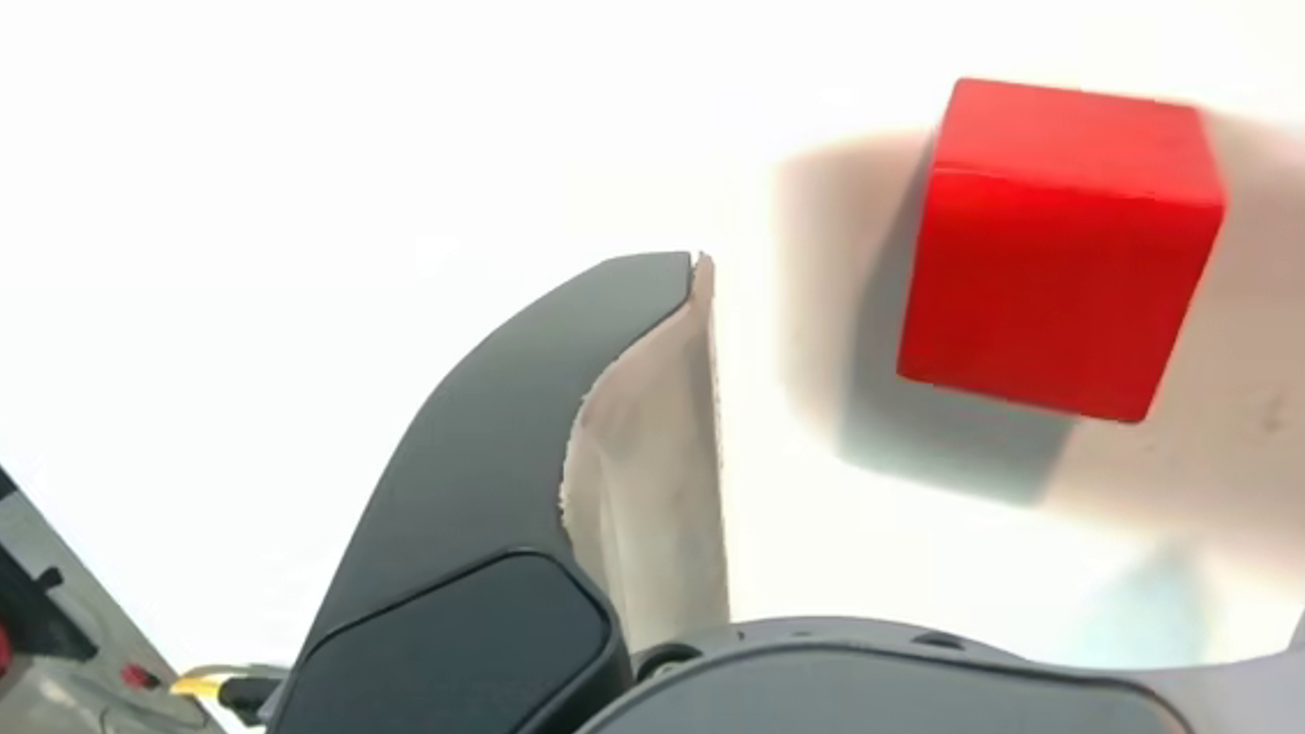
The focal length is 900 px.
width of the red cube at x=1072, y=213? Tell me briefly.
Measured across, the red cube at x=1072, y=213 comes to 0.036 metres.

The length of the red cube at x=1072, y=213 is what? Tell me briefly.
Along its longest axis, the red cube at x=1072, y=213 measures 0.051 metres.

